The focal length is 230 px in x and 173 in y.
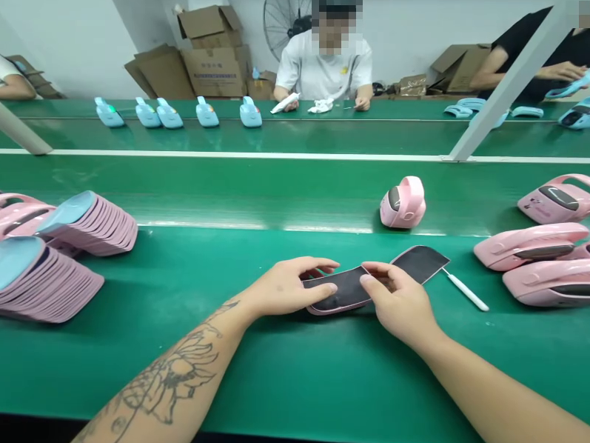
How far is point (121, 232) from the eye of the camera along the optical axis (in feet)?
1.419

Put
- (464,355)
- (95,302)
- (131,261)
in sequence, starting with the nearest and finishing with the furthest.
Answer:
(464,355) → (95,302) → (131,261)

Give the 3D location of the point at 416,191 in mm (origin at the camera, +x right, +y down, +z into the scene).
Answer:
(221, -71, 432)

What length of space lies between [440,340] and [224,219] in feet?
1.565

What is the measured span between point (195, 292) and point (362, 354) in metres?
0.281

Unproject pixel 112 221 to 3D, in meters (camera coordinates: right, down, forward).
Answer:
(-0.327, 0.002, 0.418)

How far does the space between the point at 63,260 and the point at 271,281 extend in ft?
0.991

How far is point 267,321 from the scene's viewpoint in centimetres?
33.7

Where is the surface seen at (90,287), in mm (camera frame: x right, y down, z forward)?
(-329, 141, 361)

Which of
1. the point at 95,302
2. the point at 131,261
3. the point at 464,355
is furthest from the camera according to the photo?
the point at 131,261

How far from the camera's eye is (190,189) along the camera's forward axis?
65.2 cm

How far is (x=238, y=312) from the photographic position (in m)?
0.264

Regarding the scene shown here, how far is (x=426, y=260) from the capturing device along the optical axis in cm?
41.0

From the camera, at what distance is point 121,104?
4.962ft

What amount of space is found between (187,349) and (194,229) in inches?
12.72

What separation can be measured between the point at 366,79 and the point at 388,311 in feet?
4.662

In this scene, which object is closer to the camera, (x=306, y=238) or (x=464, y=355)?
(x=464, y=355)

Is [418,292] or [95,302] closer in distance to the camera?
[418,292]

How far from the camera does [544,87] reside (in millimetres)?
1126

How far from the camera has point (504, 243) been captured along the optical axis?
14.14 inches

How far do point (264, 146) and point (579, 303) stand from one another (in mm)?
1060

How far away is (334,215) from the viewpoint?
1.781 feet
